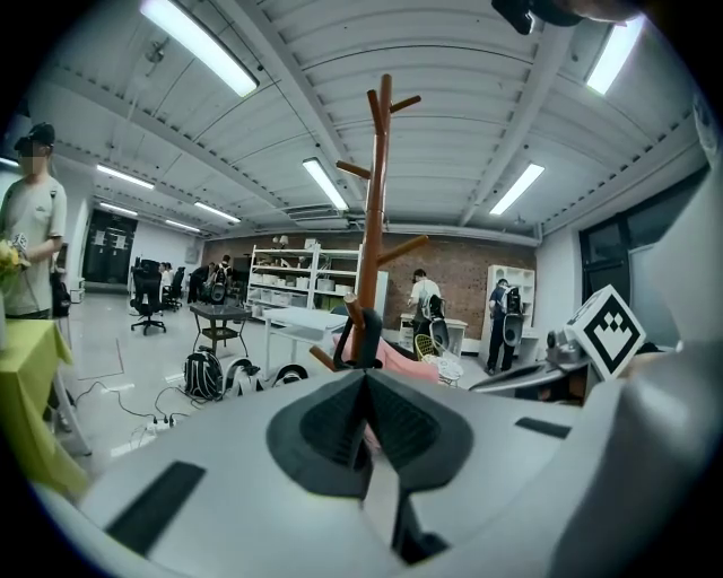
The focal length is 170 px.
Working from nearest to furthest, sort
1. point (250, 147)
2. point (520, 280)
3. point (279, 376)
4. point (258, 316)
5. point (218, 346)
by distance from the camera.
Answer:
point (279, 376) → point (250, 147) → point (218, 346) → point (520, 280) → point (258, 316)

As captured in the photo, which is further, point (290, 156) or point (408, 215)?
point (408, 215)

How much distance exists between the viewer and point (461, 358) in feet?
9.28

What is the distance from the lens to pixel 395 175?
2160 mm

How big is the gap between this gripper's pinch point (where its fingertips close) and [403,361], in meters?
1.18

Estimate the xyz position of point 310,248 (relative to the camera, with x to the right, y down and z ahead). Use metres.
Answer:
(-1.058, -0.801, 3.363)

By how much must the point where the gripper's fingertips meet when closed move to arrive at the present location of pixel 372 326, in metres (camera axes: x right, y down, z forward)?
(0.007, 0.003, 0.130)

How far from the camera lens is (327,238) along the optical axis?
154.10 inches

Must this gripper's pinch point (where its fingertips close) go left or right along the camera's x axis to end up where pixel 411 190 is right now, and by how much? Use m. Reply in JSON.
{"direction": "right", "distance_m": 0.800}

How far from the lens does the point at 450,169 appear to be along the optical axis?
183.4 centimetres

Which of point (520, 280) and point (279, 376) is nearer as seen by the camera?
point (279, 376)

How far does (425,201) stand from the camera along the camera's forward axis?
271.4cm

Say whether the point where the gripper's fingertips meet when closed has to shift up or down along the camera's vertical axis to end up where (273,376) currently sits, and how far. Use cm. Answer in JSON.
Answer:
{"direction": "down", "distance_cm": 89.0}

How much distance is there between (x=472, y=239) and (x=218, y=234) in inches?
274.98

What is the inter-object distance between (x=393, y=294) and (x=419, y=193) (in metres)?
1.98

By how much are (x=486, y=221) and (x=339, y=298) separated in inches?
136.61

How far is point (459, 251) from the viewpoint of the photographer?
10.474 ft

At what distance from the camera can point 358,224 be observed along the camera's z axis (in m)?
3.42

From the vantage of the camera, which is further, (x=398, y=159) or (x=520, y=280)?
(x=520, y=280)

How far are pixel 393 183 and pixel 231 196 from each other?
332.7 cm

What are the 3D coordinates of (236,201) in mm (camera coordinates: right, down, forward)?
(-2791, -1935, 3054)

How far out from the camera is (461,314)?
3.14m

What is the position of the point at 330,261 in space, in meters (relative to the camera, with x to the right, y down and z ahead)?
(-0.721, -0.613, 3.861)

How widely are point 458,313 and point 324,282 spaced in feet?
9.01

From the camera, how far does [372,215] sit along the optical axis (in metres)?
0.28

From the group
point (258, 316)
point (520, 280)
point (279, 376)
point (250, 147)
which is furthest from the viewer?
point (258, 316)

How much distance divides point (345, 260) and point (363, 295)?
3.61 meters
